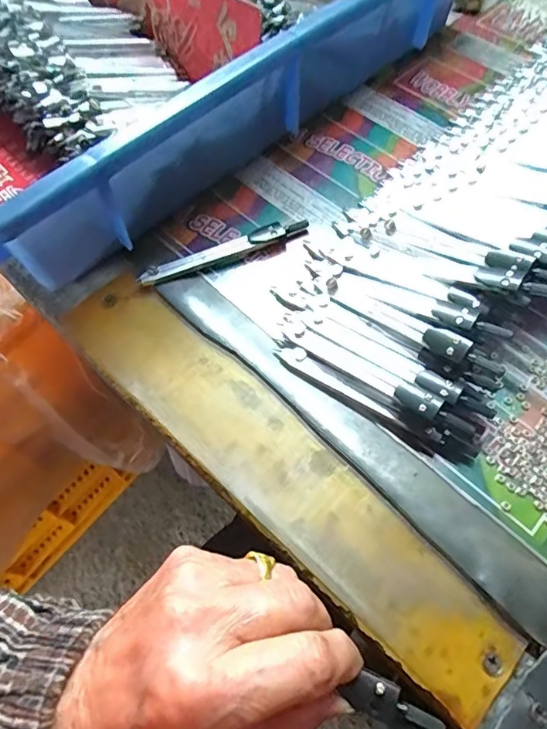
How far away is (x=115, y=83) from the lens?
1.085 feet

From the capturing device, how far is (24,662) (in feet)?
0.637

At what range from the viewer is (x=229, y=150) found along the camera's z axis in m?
0.335

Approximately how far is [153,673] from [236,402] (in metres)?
0.137

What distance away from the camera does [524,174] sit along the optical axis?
30.4cm

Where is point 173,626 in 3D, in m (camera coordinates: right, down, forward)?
(-0.033, 0.086, 0.162)

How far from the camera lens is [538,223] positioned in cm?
27.2

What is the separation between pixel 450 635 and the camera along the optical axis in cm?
21.3

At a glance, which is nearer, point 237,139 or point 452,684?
point 452,684

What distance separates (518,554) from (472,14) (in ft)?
1.474

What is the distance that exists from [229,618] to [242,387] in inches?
5.02

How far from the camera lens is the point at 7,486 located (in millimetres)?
574

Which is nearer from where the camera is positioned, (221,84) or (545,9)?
(221,84)

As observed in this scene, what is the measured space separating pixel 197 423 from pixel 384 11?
1.035 ft

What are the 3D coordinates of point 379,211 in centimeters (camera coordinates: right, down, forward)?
(6.7, -9.7, 31.2)

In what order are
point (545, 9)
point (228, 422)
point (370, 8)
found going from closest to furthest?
1. point (228, 422)
2. point (370, 8)
3. point (545, 9)

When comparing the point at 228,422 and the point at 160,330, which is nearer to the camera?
the point at 228,422

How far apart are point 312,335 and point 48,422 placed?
0.388 meters

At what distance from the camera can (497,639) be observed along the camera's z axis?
0.695ft

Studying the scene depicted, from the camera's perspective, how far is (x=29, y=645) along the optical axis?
200 millimetres

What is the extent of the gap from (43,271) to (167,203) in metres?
0.092

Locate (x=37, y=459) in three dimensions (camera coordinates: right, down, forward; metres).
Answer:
(-0.278, 0.112, 0.580)

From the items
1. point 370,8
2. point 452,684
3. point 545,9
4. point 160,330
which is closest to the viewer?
point 452,684
